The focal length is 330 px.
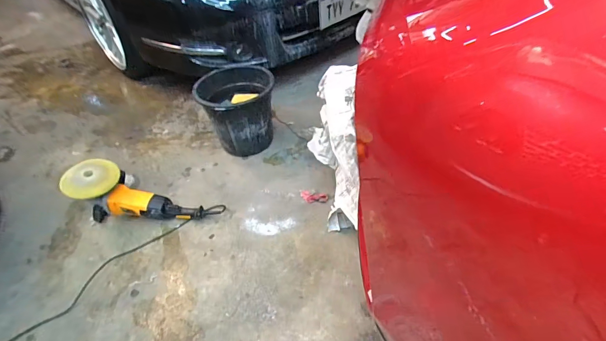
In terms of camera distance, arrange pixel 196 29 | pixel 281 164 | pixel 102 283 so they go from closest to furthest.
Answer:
pixel 102 283, pixel 281 164, pixel 196 29

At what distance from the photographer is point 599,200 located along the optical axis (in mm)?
326

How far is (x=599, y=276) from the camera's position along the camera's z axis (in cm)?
32.8

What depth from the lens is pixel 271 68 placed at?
5.260 ft

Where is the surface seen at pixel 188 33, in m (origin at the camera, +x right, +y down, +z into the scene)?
(-0.537, -0.639, 1.550)

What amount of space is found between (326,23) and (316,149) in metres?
0.834

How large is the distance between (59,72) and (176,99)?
3.857ft

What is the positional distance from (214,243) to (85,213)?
0.515m

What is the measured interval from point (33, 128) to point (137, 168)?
0.851 m

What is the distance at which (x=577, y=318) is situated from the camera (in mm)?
341

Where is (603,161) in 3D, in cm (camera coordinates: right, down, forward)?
(29.0, -0.9, 32.0)

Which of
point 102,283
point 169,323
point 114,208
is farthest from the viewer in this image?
point 114,208

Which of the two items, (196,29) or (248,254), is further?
(196,29)

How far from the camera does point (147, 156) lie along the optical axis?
149.5 cm

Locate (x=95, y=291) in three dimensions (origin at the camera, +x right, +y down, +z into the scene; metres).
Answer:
(-0.618, 0.362, 0.991)

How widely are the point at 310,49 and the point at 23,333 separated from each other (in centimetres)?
155.3

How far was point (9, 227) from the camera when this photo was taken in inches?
48.60

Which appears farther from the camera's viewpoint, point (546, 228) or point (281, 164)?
point (281, 164)

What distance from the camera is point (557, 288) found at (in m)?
0.355

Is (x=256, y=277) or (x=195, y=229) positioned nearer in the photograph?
(x=256, y=277)

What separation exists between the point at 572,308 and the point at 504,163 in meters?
0.162

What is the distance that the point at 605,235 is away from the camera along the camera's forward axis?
32.4 cm

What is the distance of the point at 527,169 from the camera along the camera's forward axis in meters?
0.369
